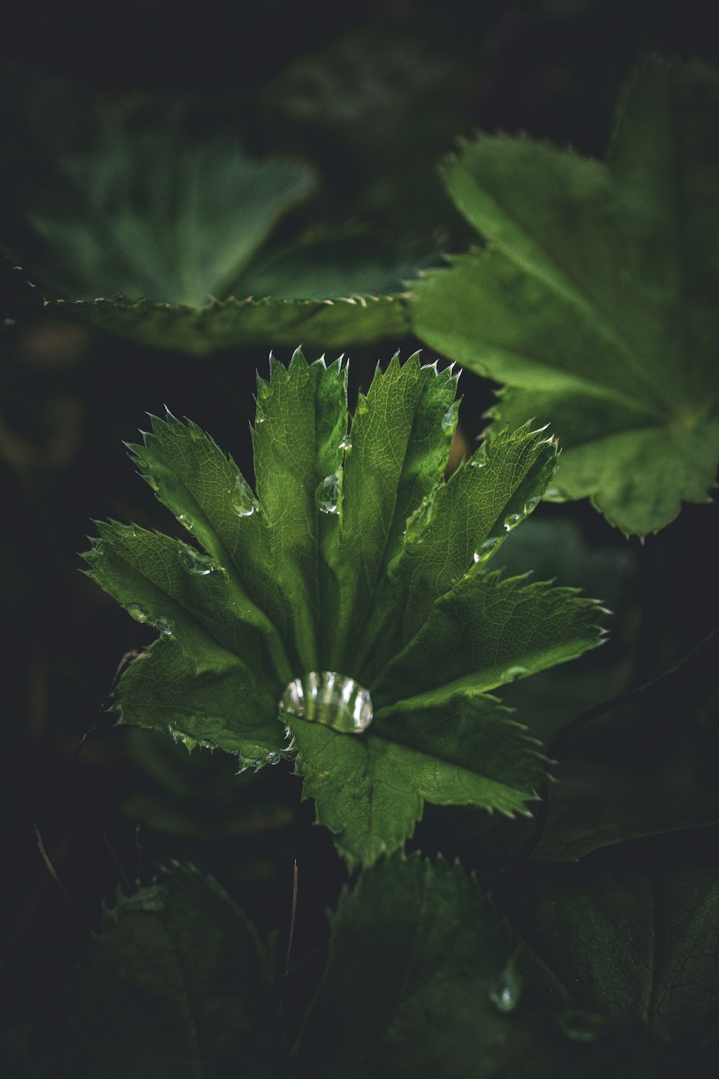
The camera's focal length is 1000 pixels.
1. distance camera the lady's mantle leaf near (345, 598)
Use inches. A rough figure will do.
I'd say 4 inches.
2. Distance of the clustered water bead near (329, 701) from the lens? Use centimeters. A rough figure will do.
Roughly 11 centimeters.
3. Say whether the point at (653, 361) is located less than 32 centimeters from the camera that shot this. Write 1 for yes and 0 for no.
1
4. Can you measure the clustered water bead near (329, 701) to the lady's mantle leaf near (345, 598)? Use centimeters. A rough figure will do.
Estimated: 1 centimeter.
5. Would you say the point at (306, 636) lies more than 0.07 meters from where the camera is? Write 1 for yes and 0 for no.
1
